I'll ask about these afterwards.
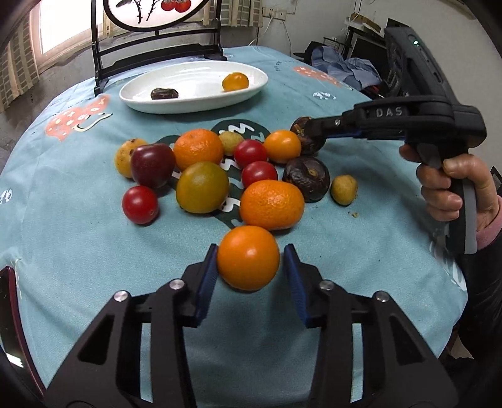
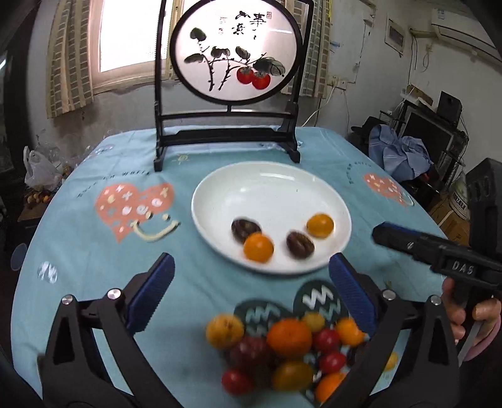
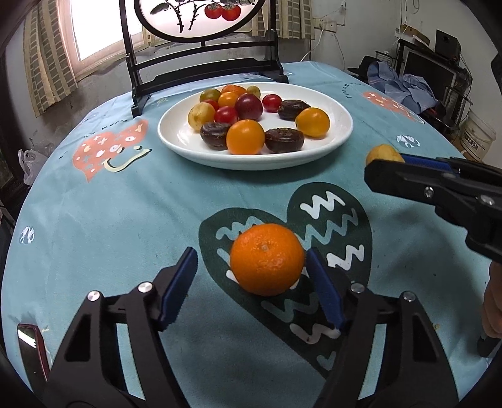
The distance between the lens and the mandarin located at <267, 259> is 4.0 inches.
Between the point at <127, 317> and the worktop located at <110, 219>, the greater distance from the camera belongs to the worktop located at <110, 219>.
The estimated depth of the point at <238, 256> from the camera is 4.3 inches.
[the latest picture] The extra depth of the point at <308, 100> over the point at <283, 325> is 7.2 inches.
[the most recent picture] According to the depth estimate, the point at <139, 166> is 8.1 inches from the camera.
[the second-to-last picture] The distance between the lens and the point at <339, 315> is 7.6 inches.
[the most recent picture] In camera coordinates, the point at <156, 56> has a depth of 27.9 inches.
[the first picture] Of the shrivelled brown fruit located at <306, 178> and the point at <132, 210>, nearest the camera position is the point at <132, 210>.
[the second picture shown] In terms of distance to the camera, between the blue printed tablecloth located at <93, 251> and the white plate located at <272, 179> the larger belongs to the white plate.
